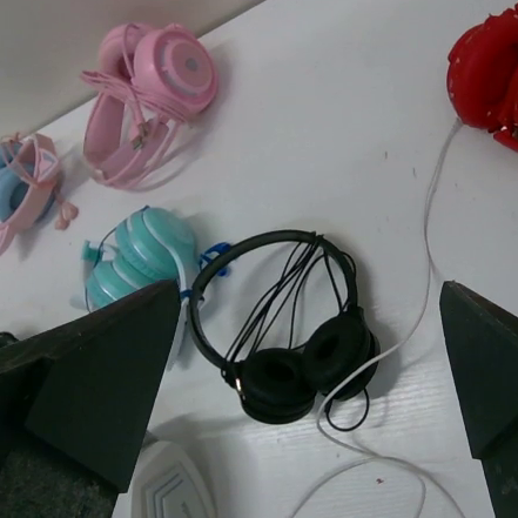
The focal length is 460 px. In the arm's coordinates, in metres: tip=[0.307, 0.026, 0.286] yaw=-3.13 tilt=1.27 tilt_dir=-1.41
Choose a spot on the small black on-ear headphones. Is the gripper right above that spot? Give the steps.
Small black on-ear headphones: pixel (276, 382)
Where the gripper would land: (465, 363)
Error right in the picture ≈ -0.145 m
Error up in the picture ≈ -0.015 m
Picture right, in the arm's axes = (cos(yaw), sin(yaw)) = (cos(-3.13), sin(-3.13)) = (-1.000, -0.012)
Picture up, in the arm's axes = (-sin(yaw), cos(yaw)) = (0.012, -1.000)
Move = error right * picture right + error up * picture up = -0.145 * (-1.000, -0.012) + (-0.015) * (0.012, -1.000) = (0.145, 0.017) m
Target = tip + move = (0.307, 0.026) + (0.145, 0.017) = (0.452, 0.043) m
Length of the move = sqrt(0.145^2 + 0.017^2) = 0.146 m
Lined up (within 0.02 m)? 0.146 >= 0.02, so no
